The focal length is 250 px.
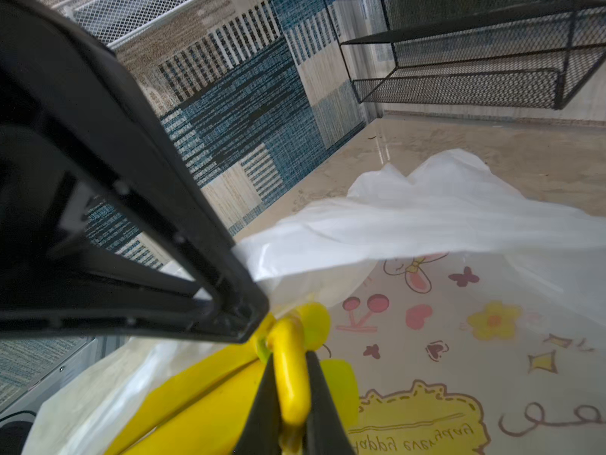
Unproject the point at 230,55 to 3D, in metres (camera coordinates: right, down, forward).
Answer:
(-0.141, -0.306, 0.480)

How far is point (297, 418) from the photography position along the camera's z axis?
68mm

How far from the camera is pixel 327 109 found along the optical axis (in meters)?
0.629

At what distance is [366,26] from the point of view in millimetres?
566

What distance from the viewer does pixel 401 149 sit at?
51.2 cm

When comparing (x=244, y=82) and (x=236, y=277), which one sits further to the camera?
(x=244, y=82)

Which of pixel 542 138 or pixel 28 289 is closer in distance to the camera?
pixel 28 289

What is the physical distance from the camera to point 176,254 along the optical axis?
0.064 meters

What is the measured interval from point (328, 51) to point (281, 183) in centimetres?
29.7

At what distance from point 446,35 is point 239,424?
1.951 feet

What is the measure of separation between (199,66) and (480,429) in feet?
1.942

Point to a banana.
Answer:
[200,410]

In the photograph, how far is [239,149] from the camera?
0.550 metres

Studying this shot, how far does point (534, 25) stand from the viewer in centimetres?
36.6

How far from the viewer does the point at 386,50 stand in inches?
21.88

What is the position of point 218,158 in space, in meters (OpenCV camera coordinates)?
(-0.181, -0.137, 0.535)

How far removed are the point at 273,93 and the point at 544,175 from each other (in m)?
0.476

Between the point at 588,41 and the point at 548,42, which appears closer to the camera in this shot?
the point at 588,41
